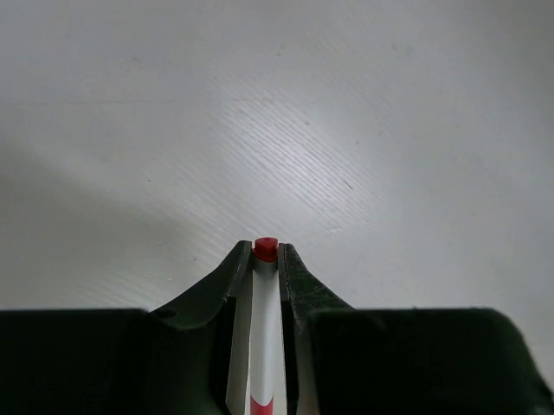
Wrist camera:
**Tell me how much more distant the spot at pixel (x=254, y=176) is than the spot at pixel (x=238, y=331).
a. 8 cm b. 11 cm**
b

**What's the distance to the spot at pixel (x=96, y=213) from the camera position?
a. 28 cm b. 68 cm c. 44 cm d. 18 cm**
d

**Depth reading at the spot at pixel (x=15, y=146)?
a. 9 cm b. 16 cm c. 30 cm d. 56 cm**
b

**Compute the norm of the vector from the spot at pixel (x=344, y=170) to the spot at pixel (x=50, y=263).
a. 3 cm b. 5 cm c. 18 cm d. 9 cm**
c

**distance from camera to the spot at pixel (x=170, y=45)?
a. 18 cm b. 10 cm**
a

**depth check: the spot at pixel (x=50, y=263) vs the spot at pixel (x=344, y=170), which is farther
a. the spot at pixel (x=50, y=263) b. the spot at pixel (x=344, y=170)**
b

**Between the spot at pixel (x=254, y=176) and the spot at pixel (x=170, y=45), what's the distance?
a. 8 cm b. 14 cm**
a

